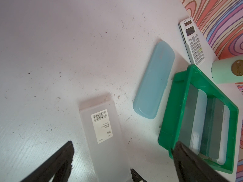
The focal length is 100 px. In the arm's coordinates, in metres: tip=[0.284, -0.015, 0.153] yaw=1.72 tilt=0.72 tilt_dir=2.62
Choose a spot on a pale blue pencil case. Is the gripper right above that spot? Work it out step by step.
Pale blue pencil case: at (154, 81)
Going straight down, the gripper lands at: (91, 119)
Gap right in the image: about 0.165 m
Gap up in the image: about 0.084 m
Image right, in the arm's axes = (cos(yaw), sin(yaw)) = (cos(1.72), sin(1.72)) = (-0.149, 0.989)
Image up, in the arm's axes = (-sin(yaw), cos(yaw)) = (-0.989, -0.149)
Move = gap right * image right + gap up * image up = 0.165 * (-0.149, 0.989) + 0.084 * (-0.989, -0.149) = (-0.108, 0.151) m
Target = tip + move = (0.284, -0.015) + (-0.108, 0.151) = (0.176, 0.136) m
Length of the move = sqrt((-0.108)^2 + 0.151^2) = 0.186 m
Lined up (within 0.02 m)? 0.186 >= 0.02, so no
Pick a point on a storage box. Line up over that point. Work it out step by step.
Storage box: at (181, 81)
Going straight down, the gripper lands at: (91, 119)
Gap right in the image: about 0.253 m
Gap up in the image: about 0.087 m
Image right, in the arm's axes = (cos(yaw), sin(yaw)) = (cos(1.72), sin(1.72)) = (-0.149, 0.989)
Image up, in the arm's axes = (-sin(yaw), cos(yaw)) = (-0.989, -0.149)
Move = gap right * image right + gap up * image up = 0.253 * (-0.149, 0.989) + 0.087 * (-0.989, -0.149) = (-0.124, 0.237) m
Target = tip + move = (0.284, -0.015) + (-0.124, 0.237) = (0.160, 0.222) m
Length of the move = sqrt((-0.124)^2 + 0.237^2) = 0.267 m
Lined up before the move (within 0.02 m)? 0.267 >= 0.02, so no
